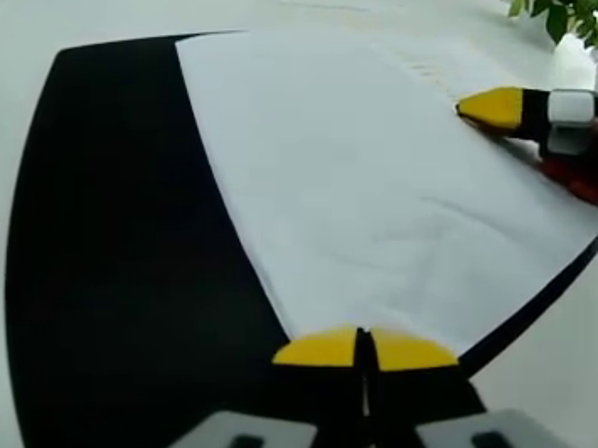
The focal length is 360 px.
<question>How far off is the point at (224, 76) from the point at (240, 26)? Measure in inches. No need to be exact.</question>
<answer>5</answer>
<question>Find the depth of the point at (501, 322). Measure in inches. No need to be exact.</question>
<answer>5</answer>
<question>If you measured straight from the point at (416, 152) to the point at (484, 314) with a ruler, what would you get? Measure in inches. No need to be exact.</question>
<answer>4</answer>
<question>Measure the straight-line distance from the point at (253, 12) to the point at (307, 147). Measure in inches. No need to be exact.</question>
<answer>10</answer>
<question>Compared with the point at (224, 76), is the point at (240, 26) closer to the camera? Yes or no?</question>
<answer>No</answer>
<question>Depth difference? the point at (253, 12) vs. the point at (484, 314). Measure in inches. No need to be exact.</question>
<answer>8</answer>
